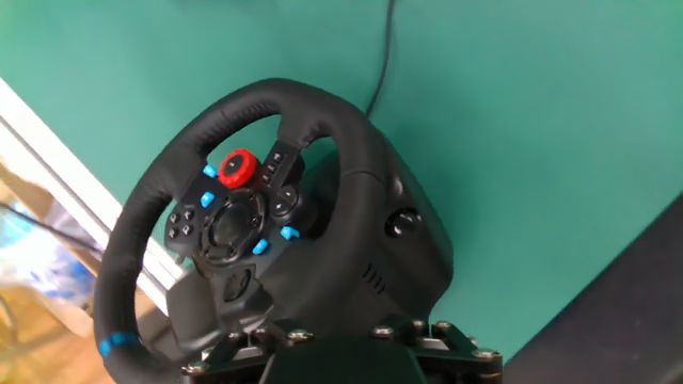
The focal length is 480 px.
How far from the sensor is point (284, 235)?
34.0cm

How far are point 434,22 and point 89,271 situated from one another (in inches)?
42.82

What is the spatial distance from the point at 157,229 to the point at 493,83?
0.413m

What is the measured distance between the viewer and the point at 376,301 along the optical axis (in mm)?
417

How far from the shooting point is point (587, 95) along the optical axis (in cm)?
50.2

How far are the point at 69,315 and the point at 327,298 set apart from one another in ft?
4.226

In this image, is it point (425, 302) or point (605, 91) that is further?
point (605, 91)

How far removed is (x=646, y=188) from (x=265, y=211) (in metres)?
0.402

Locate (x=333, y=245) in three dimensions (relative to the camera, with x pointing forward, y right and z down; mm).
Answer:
(293, -7, 29)

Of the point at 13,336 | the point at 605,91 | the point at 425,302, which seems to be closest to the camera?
the point at 425,302

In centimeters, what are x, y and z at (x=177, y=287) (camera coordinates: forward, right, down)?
(48.9, -17.0, 9.0)

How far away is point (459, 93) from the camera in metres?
0.514

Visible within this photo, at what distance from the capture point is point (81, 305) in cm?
127.4

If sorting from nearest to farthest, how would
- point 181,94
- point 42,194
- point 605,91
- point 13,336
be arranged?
point 605,91 → point 181,94 → point 42,194 → point 13,336

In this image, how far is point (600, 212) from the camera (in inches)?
20.31

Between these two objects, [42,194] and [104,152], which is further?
[42,194]

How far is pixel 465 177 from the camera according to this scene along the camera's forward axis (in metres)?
0.525

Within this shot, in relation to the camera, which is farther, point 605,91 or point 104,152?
point 104,152

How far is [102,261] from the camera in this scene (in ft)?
1.412

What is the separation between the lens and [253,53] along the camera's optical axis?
20.86 inches

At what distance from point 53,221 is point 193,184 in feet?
2.835

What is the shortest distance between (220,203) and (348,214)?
15.3 cm

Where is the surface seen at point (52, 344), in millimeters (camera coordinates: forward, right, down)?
(1568, -952, 472)
